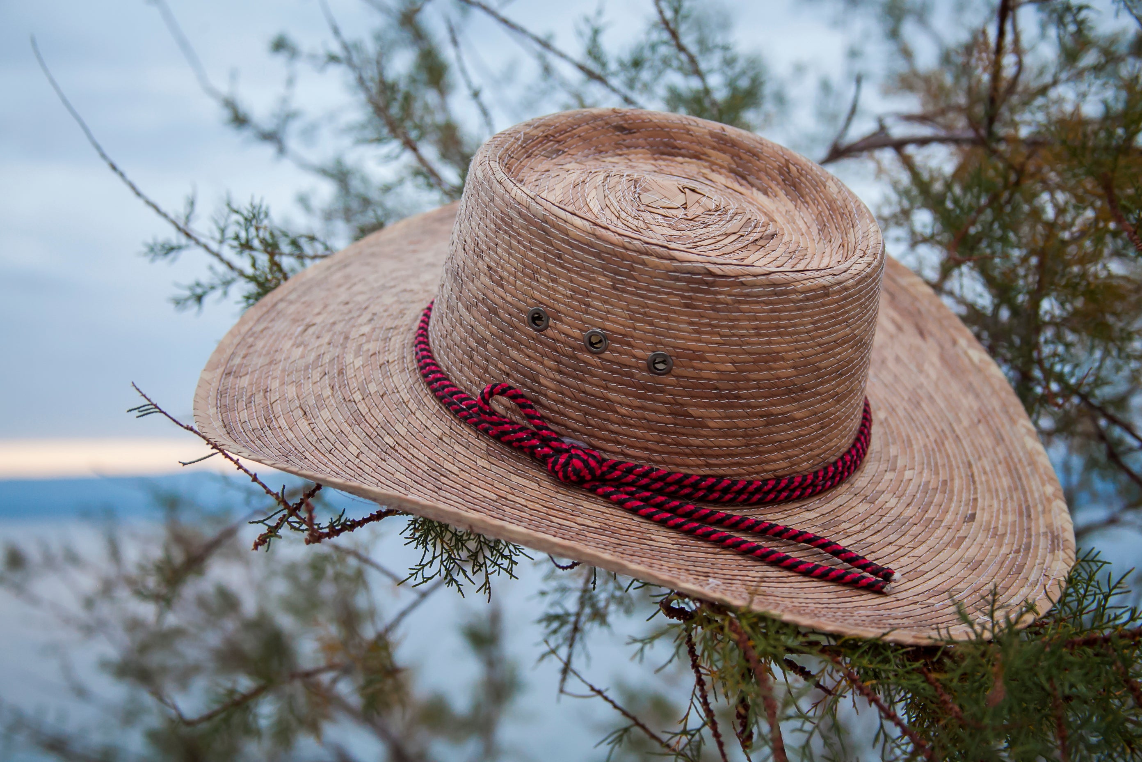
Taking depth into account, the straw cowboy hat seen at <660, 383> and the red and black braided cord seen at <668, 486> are 0.042 m apart.
